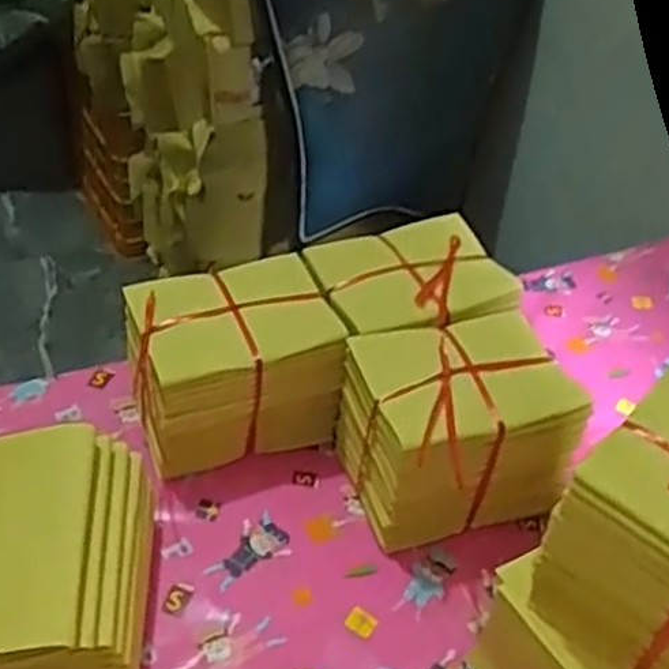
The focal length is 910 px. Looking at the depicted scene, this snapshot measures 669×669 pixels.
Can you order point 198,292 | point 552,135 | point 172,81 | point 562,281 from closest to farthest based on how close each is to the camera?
point 198,292 < point 562,281 < point 172,81 < point 552,135

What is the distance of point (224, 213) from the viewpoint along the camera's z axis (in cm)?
153.0

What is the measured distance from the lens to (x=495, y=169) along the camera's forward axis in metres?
1.589

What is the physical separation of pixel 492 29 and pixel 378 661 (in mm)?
1019

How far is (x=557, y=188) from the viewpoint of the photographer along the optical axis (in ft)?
7.067

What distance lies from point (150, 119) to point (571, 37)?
0.872 metres

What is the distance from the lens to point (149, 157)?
1.781 m

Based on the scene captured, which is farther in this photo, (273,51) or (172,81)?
(172,81)

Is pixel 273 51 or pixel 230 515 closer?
pixel 230 515

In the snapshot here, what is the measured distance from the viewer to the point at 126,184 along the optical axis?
75.61 inches

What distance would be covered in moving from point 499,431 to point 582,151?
1.545m

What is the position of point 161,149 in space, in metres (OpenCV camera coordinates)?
(-0.317, -0.339, 1.663)

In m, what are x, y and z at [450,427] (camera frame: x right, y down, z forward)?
(0.084, 0.067, 0.669)

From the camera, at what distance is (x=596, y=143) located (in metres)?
2.071

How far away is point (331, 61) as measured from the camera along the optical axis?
1.302 metres

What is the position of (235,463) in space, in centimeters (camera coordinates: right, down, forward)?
(-8.5, 11.0, 77.7)

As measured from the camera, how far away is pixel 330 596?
2.293 feet

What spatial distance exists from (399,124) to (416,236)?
68.2 centimetres

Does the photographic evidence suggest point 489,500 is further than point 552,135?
No

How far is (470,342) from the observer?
75.3 cm

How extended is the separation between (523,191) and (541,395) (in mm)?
1538

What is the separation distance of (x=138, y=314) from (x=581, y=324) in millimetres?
468

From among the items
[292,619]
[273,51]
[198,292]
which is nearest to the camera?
[292,619]
